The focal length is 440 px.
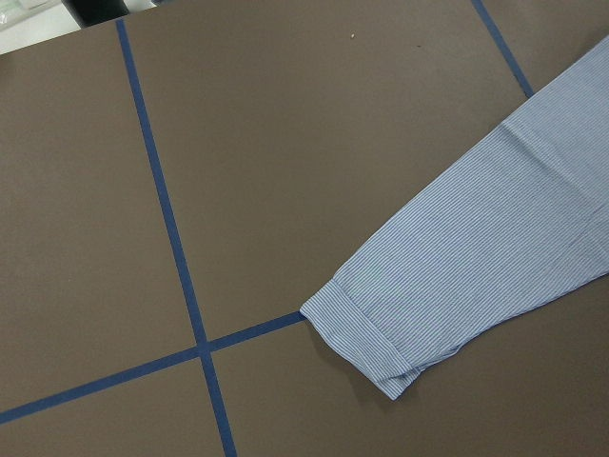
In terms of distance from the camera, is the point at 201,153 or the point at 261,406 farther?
the point at 201,153

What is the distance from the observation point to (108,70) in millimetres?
500

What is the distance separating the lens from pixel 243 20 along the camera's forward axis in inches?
20.19

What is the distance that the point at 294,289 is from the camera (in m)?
0.423

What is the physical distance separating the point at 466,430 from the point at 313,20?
45.4 centimetres

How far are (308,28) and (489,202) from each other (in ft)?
0.917

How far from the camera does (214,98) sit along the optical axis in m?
0.485

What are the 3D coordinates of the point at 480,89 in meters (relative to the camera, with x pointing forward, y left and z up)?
(0.476, -0.188, 0.152)

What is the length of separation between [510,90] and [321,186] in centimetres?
23.0

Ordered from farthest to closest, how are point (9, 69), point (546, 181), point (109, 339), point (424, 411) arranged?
point (9, 69)
point (546, 181)
point (109, 339)
point (424, 411)

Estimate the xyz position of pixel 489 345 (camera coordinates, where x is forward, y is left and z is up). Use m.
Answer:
(0.402, -0.168, -0.104)

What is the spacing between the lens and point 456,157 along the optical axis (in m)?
0.455

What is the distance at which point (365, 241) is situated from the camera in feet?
1.423

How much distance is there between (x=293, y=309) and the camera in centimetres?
41.8

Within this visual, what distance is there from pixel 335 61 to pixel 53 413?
1.475 feet

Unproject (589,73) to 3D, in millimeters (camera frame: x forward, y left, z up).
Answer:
(477, -308, 170)

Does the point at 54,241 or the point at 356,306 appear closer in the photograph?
the point at 356,306

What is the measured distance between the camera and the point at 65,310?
424mm

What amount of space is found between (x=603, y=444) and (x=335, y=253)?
28.3cm

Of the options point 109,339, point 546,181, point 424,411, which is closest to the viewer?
point 424,411

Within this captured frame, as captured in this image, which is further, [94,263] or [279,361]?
[94,263]

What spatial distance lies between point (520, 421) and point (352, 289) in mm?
183

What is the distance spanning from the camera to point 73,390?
0.404 metres
